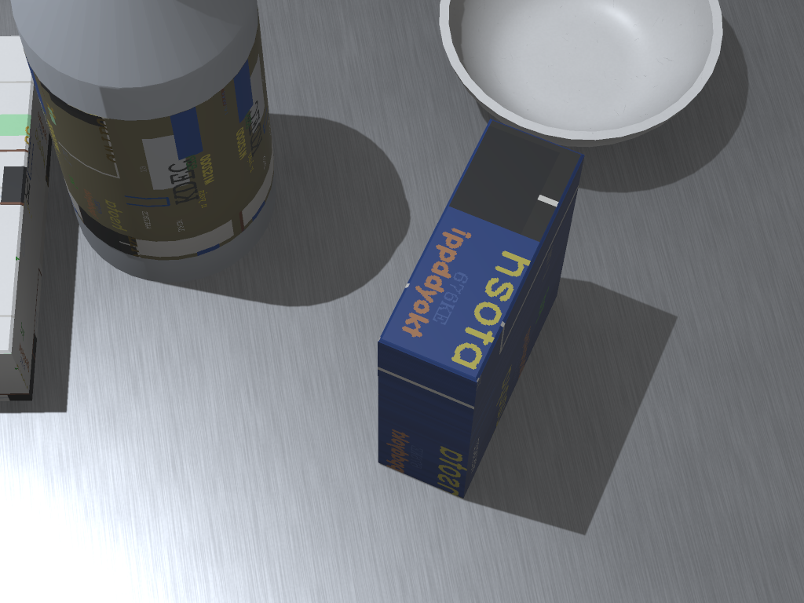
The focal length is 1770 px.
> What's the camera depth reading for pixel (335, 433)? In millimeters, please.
around 528 mm
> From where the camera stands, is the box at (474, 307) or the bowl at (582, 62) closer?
the box
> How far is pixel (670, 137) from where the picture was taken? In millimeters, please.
around 575 mm
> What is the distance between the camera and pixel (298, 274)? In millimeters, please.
around 551 mm
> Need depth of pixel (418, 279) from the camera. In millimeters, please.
around 455 mm
